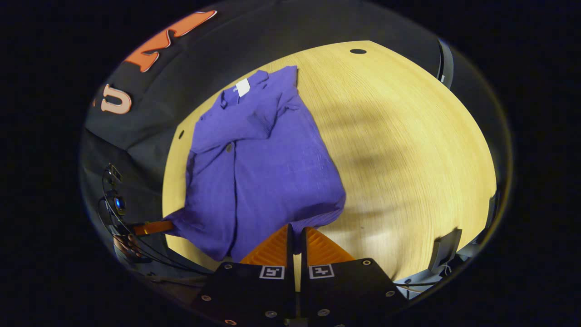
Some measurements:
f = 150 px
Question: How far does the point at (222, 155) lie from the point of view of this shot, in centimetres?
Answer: Approximately 29.6 centimetres

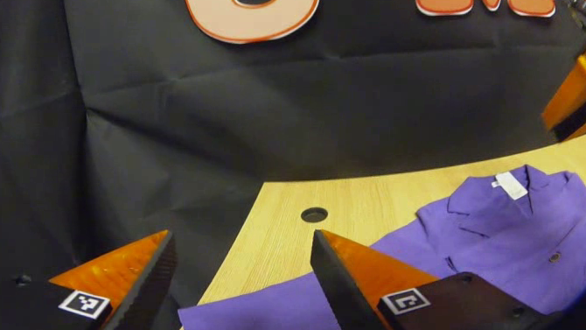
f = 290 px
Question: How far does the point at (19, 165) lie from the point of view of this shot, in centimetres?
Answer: Approximately 38.5 centimetres

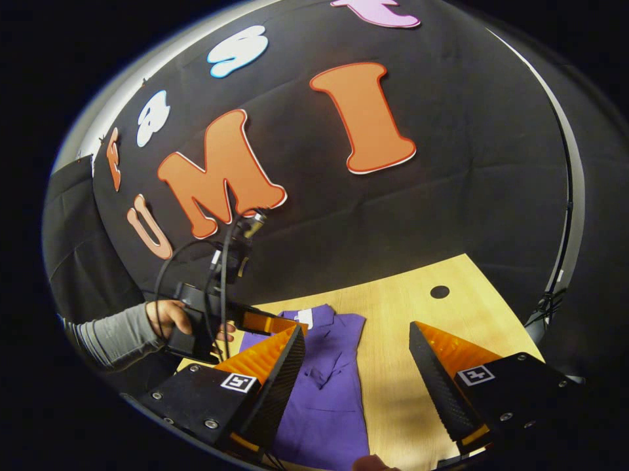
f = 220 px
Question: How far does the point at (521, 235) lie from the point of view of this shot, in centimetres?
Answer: Approximately 44.1 centimetres

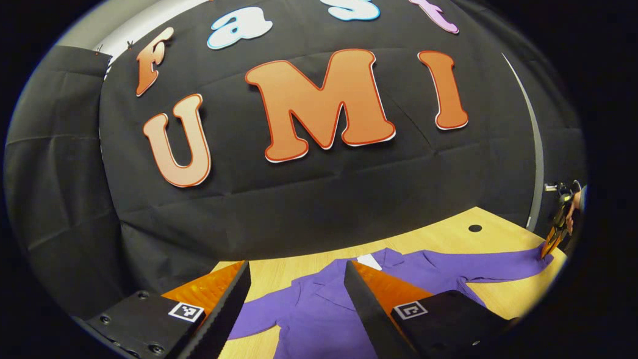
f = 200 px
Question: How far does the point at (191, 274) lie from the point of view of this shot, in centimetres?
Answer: Approximately 69.4 centimetres

